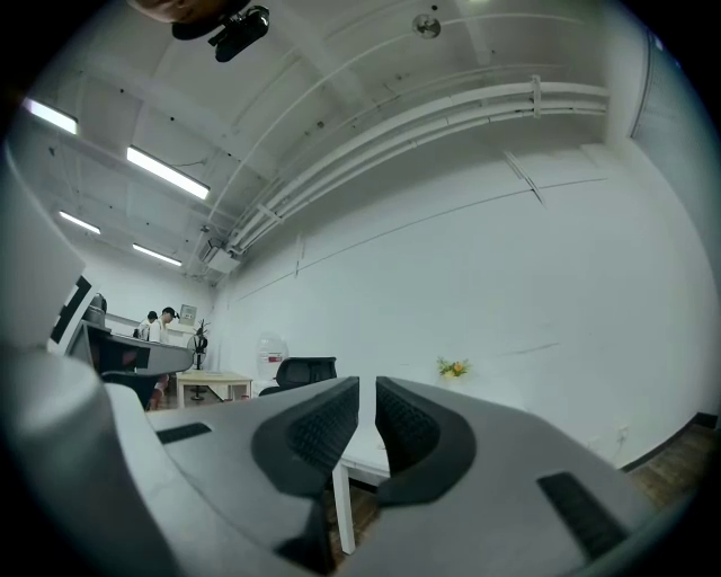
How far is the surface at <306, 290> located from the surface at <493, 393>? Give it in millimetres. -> About 1885 millimetres, straight-line.
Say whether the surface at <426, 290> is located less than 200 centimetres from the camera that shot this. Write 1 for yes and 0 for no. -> 1
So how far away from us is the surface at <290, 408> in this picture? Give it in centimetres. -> Roughly 6.4 centimetres from the viewpoint.
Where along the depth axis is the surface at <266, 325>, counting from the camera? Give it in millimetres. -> That's 2179 millimetres.
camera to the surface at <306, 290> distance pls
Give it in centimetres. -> Around 187.7 centimetres.
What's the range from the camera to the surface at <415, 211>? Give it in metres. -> 1.395 metres or so.
